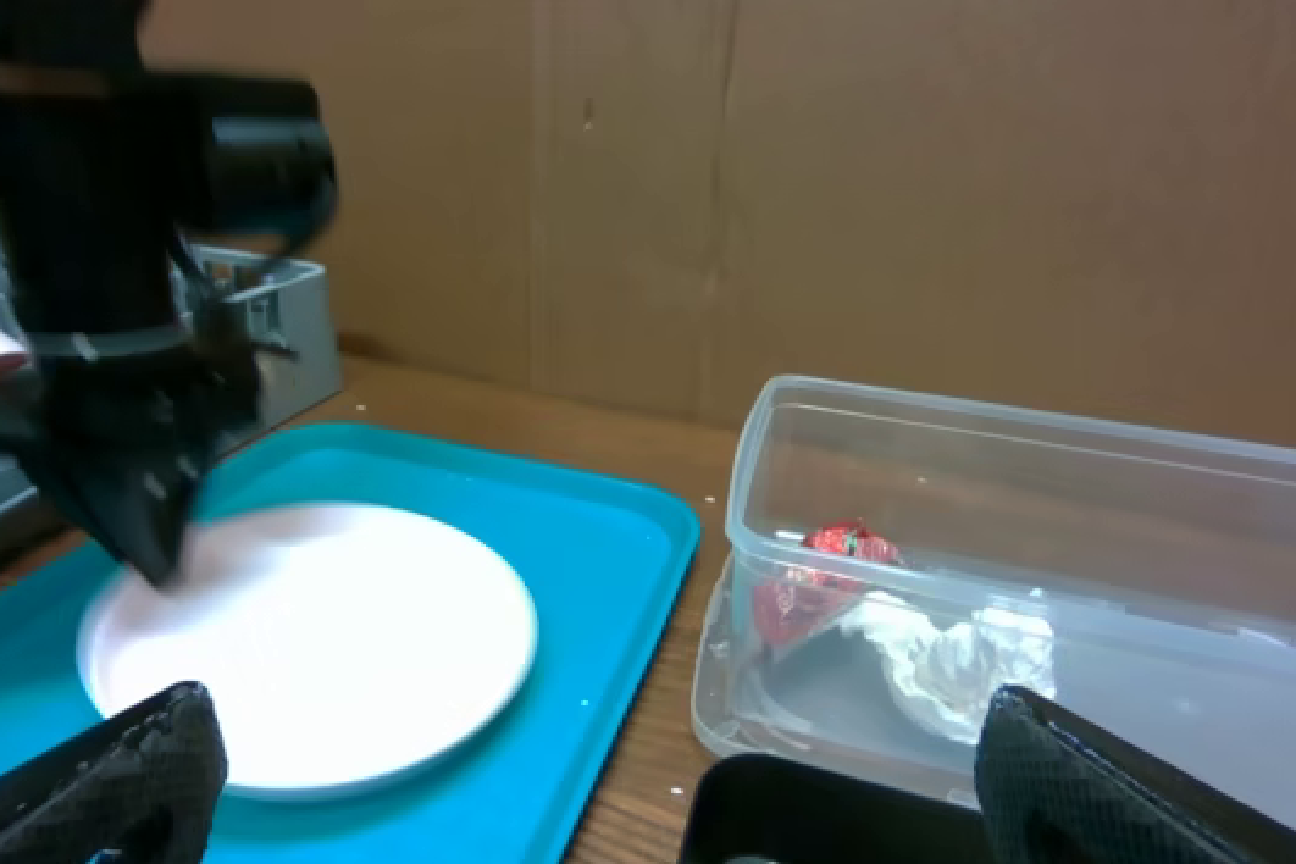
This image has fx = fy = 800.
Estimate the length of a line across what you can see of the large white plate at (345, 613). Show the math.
Real size ≈ 19.2 cm
Edges: (79, 651), (533, 651)
Size in pixels = 533 - 79 = 454 px
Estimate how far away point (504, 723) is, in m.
0.34
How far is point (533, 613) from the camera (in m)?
0.39
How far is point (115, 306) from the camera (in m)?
0.30
